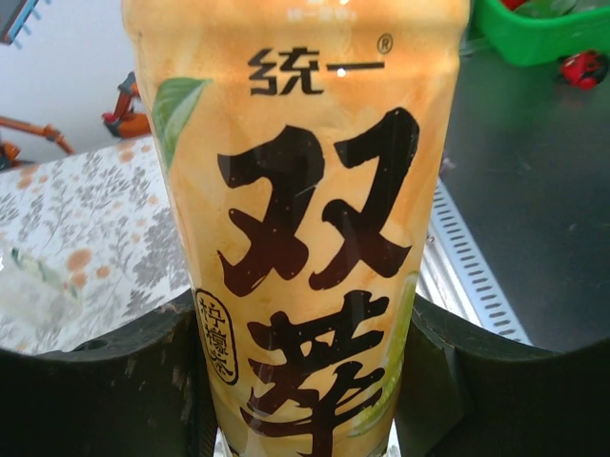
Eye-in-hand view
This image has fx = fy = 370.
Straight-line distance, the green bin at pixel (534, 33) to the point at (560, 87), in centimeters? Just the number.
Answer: 9.8
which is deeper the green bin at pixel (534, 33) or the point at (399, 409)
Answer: green bin at pixel (534, 33)
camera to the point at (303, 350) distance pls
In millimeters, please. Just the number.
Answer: 74
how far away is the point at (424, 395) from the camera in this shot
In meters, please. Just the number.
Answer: 0.086
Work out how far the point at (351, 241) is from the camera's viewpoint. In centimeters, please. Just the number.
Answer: 6.5
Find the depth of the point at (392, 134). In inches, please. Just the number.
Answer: 2.3
